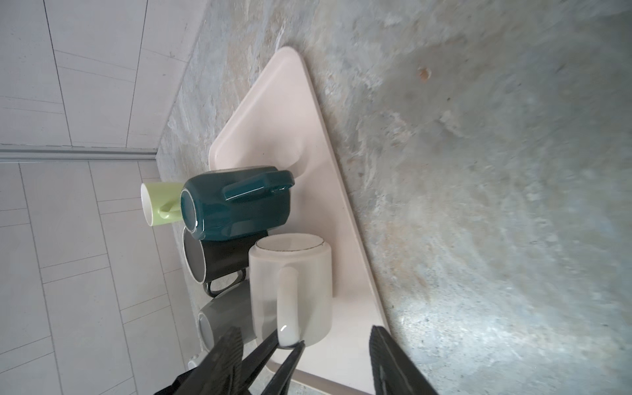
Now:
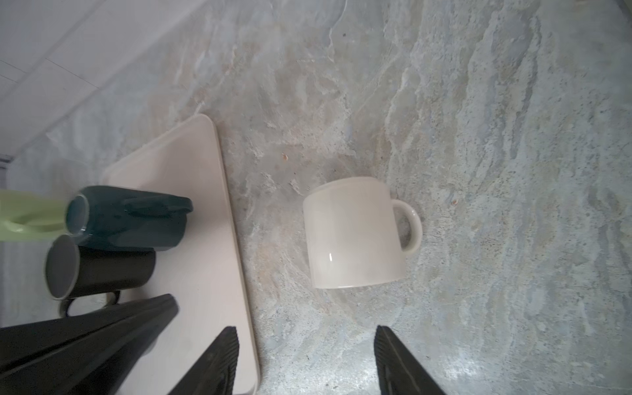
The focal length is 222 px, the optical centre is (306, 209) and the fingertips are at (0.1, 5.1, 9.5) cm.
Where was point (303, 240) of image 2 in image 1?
[472, 218]
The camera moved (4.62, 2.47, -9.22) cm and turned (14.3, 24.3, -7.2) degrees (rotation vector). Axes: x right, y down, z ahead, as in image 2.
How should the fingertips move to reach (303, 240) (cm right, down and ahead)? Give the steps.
Same point in image 1: (472, 218)
Lens distortion: small
Corrected for the turn = (472, 218) rotated by (-14.3, -24.3, 7.2) degrees = (354, 282)
Parallax in x = 354 − 303 = 51 px
Pixels from centre = 354 − 306 = 48 px
Depth = (focal length × move right − pixels from centre × move ahead) ÷ parallax = (222 × 4.62 − 48 × (-9.22)) ÷ 51 = (1025.64 − (-442.56)) ÷ 51 = 1468.2 ÷ 51 = 28.8 cm
Right of the camera ≈ -0.4 cm
Down from the camera ≈ 3.8 cm
From the fingertips = (right, down, depth) − fingertips = (-0.4, 3.8, 28.8) − (0.1, 5.1, 9.5) = (-0.5, -1.3, 19.3) cm
If I closed now, would that point be between the fingertips? no
